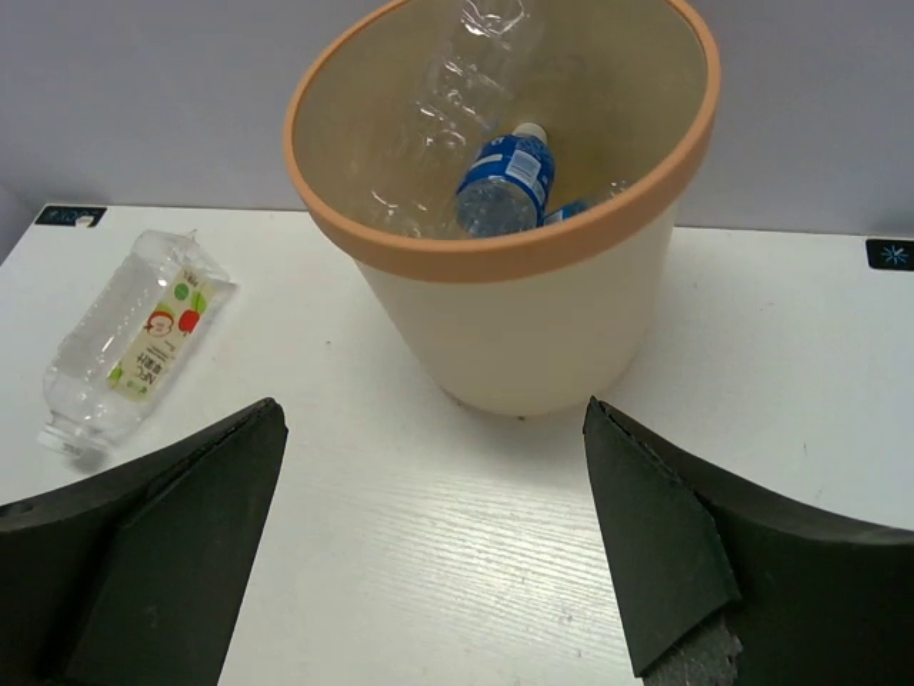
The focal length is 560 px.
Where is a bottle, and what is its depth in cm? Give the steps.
Position in the image: (106, 378)
Edge pixels: (53, 448), (199, 247)
Span in the image = sqrt((199 - 53)**2 + (448 - 247)**2) = 248 px
Actual span ~ 23.4 cm
Depth = focal length * actual span / span in the image = 560 * 23.4 / 248 = 52.8 cm
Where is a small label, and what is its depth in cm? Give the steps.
Position in the image: (150, 356)
Edge pixels: (124, 394), (201, 278)
Span in the image = sqrt((201 - 124)**2 + (394 - 278)**2) = 139 px
Actual span ~ 13.5 cm
Depth = focal length * actual span / span in the image = 560 * 13.5 / 139 = 54.4 cm
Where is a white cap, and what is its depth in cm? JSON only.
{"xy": [529, 129], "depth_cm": 42.2}
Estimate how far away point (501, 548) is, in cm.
42.4
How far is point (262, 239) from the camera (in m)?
0.648
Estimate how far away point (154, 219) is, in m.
0.705
